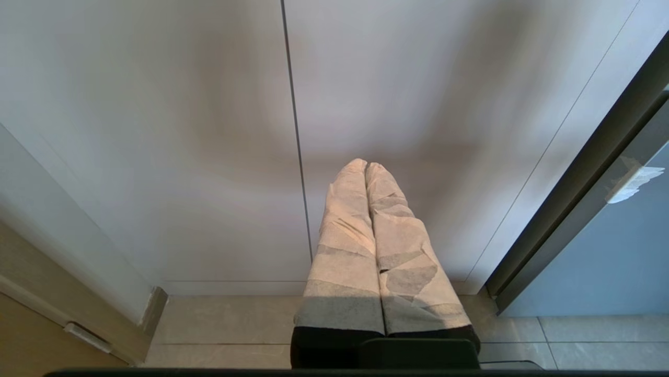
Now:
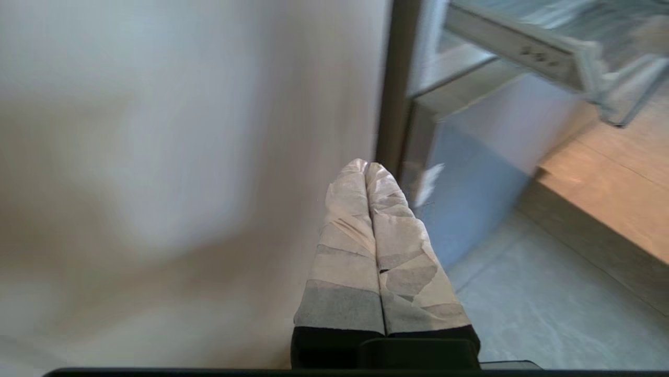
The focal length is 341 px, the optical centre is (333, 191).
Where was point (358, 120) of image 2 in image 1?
[498, 88]
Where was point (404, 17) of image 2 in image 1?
out of view
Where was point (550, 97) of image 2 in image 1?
out of view
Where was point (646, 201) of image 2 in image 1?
out of view
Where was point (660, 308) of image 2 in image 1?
out of view
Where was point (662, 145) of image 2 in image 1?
out of view
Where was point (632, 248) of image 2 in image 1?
out of view
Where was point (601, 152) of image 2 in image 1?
out of view
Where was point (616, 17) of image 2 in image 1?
out of view
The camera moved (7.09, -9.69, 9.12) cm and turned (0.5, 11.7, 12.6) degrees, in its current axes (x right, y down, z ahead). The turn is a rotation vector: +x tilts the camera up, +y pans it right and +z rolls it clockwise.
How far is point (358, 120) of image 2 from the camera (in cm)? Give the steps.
In image 1: (498, 88)
Lens distortion: small
Corrected for the turn = (498, 88) rotated by (-0.5, -11.7, -12.6) degrees = (395, 74)
Shift in y = 74 - 120 = -46 px
Pixels from centre = 74 - 191 = -117 px
Depth = (focal length * move down - pixels from centre * move ahead) / shift = (341 * (-9.69) - (-117) * 9.12) / (-46) = (-3304.29 - (-1067.04)) / (-46) = -2237.25 / (-46) = 48.6 cm
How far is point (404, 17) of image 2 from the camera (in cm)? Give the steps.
In image 1: out of view, so can't triangulate
Estimated depth ≈ 41.2 cm
